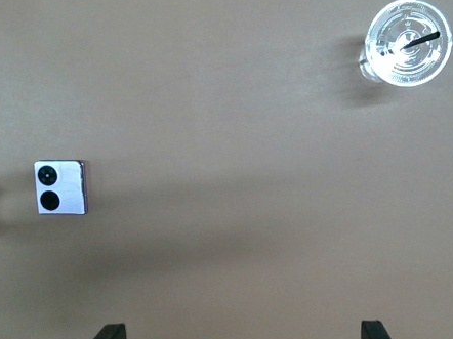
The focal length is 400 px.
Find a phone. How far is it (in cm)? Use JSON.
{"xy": [59, 177], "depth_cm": 61.7}
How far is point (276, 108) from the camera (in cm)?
60.3
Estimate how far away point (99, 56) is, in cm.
60.2
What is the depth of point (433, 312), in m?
0.645
